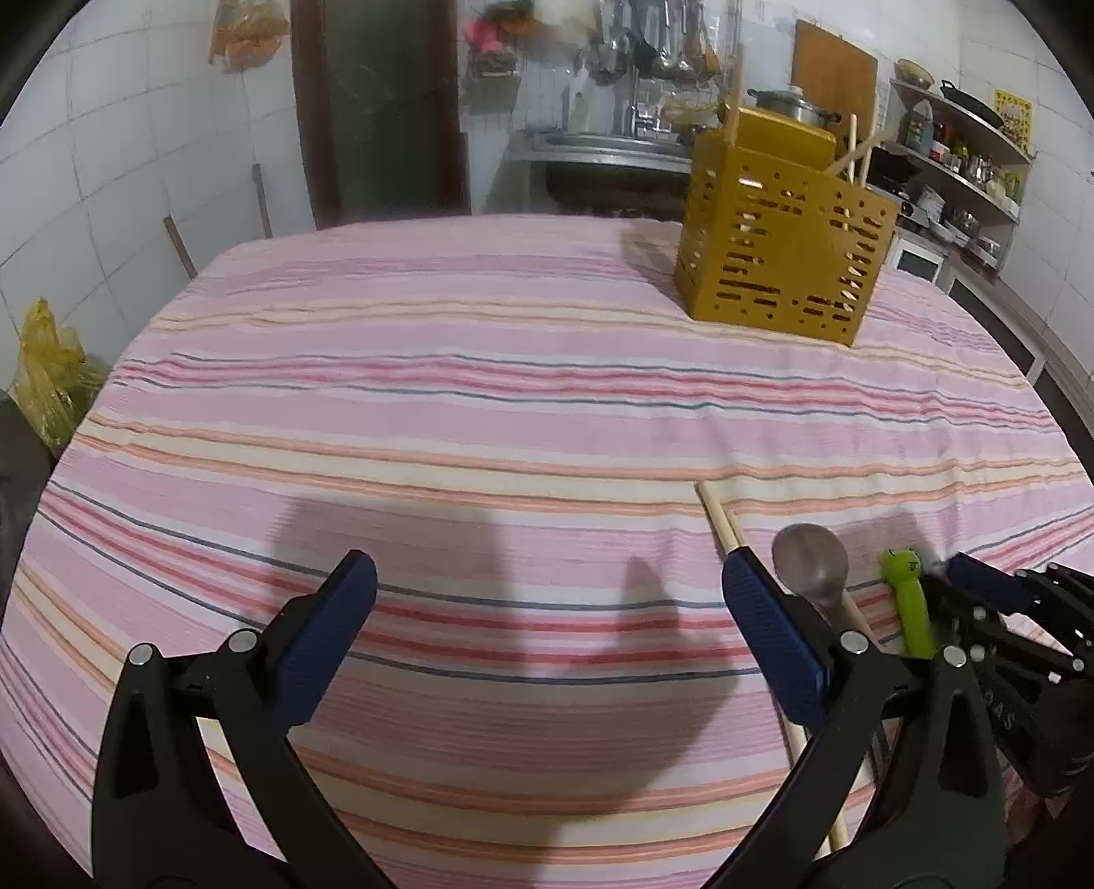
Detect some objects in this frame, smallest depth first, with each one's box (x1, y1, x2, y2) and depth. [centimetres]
metal ladle: [772, 523, 877, 645]; 15.0 cm
wooden chopstick: [695, 481, 850, 851]; 16.4 cm
yellow plastic basket: [674, 131, 897, 345]; 23.4 cm
metal sink: [510, 131, 691, 175]; 87.4 cm
metal faucet: [622, 62, 658, 138]; 109.5 cm

